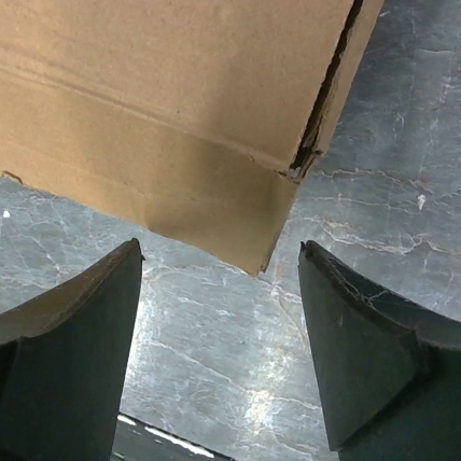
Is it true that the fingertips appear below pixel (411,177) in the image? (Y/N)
Y.
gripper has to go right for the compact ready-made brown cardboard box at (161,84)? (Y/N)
N
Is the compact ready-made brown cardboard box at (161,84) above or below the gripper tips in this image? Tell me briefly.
The compact ready-made brown cardboard box at (161,84) appears above the gripper tips in the image.
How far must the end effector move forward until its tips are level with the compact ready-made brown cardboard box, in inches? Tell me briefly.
0.5 in along the approach axis.
